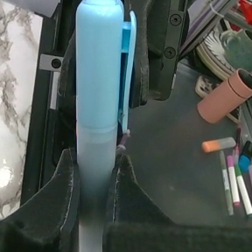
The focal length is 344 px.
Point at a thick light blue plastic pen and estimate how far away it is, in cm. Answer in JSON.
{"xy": [96, 143], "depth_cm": 11.7}
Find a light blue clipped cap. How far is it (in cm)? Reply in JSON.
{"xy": [101, 59], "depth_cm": 10.3}
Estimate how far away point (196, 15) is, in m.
0.78
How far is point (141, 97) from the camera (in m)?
0.18
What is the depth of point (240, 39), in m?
0.91
